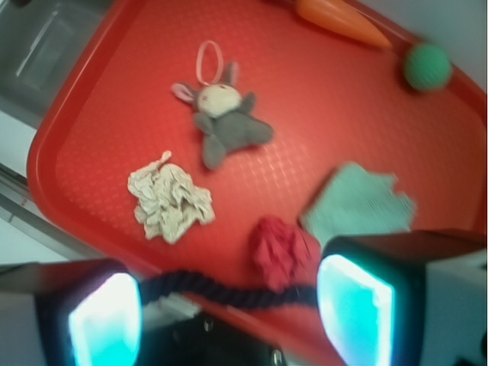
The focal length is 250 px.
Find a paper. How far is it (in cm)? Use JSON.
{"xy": [169, 201], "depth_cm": 19.9}
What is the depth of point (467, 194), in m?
0.22
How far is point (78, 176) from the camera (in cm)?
21.0
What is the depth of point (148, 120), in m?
0.21
